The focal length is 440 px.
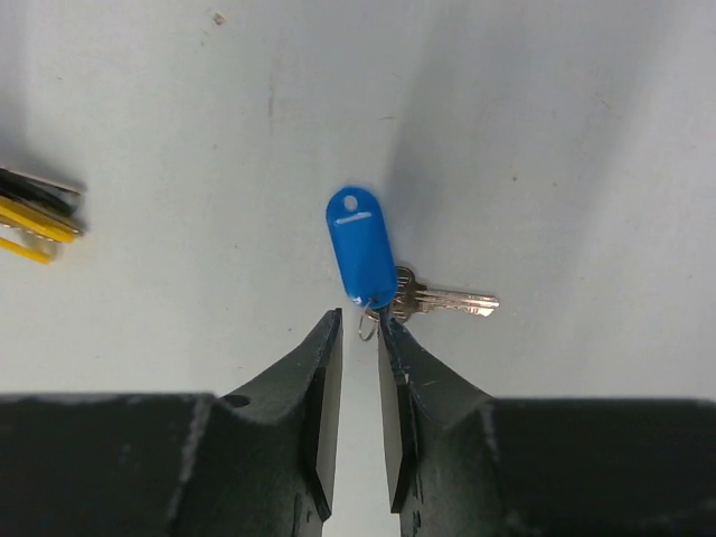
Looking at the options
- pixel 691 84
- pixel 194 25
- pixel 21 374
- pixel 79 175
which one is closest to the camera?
pixel 691 84

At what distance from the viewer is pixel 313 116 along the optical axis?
171mm

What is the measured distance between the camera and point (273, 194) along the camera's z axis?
0.18 metres

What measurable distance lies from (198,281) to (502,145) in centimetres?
14.0

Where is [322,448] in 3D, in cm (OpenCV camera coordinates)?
(-0.9, 3.8, 9.3)

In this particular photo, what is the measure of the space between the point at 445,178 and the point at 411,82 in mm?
38

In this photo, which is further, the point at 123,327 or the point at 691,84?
the point at 123,327

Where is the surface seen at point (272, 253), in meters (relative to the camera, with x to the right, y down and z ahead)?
(-0.039, -0.008, 0.187)

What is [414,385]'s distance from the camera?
8.5cm

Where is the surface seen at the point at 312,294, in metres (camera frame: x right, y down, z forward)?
(-0.022, 0.010, 0.189)

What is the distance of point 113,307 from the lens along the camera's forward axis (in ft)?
0.68

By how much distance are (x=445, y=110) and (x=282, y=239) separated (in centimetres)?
8.3

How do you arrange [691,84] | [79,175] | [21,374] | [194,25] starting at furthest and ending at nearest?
[21,374]
[79,175]
[194,25]
[691,84]

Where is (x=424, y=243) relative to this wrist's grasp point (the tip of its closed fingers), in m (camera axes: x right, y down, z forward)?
(0.026, -0.028, 0.026)

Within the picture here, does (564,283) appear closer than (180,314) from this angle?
Yes

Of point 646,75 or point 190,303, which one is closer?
point 646,75

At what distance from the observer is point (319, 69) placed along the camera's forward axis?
167 millimetres

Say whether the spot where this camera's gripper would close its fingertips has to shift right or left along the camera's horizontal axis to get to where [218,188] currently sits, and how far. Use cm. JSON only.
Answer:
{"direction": "left", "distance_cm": 6.0}

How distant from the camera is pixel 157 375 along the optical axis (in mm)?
212

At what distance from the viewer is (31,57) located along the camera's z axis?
183 millimetres

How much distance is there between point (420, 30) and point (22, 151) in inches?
7.09

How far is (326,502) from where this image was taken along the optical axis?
3.93 inches

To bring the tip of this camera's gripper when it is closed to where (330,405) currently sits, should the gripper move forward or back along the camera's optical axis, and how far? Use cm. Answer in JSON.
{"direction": "back", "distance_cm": 3.8}

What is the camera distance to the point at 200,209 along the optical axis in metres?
0.19

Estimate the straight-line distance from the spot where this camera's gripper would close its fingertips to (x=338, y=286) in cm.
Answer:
3.9

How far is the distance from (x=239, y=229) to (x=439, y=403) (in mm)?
136

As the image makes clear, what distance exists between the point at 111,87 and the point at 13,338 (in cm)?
13.8
